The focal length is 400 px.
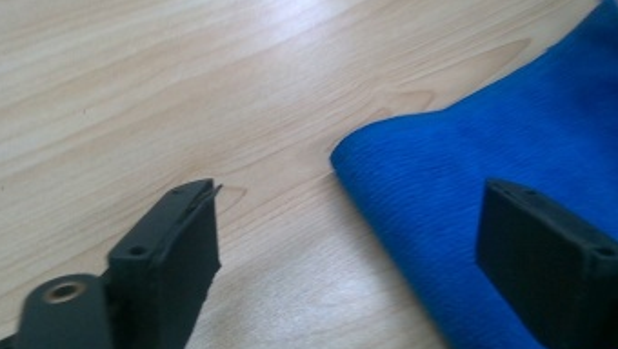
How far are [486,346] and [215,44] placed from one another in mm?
169

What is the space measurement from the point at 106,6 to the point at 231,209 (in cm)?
13.4

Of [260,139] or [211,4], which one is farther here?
[211,4]

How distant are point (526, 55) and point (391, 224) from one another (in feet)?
0.43

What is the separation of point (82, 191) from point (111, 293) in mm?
101

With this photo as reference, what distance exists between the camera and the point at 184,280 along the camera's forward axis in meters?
0.07

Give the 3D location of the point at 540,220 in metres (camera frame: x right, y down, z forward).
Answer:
(0.046, 0.009, 0.078)

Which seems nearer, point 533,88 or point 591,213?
point 591,213

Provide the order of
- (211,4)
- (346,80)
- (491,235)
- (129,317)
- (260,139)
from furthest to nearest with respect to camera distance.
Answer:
(211,4), (346,80), (260,139), (491,235), (129,317)

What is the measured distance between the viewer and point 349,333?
0.13 meters

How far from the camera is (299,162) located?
0.524 feet

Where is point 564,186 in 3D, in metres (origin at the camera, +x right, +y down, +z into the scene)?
(0.102, 0.005, 0.158)

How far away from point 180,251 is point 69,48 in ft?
0.53

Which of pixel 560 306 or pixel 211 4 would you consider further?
pixel 211 4

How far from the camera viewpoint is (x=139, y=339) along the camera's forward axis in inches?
2.47

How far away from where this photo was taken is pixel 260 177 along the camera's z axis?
155 millimetres

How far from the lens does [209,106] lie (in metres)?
0.17

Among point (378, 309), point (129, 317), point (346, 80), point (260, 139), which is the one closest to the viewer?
point (129, 317)

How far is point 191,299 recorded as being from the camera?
0.08 m

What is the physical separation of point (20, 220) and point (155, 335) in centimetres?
10.9

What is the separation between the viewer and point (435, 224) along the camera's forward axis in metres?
0.13

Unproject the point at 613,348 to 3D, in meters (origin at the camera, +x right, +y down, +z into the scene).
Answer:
(0.053, 0.030, 0.068)

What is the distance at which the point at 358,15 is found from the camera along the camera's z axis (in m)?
0.21
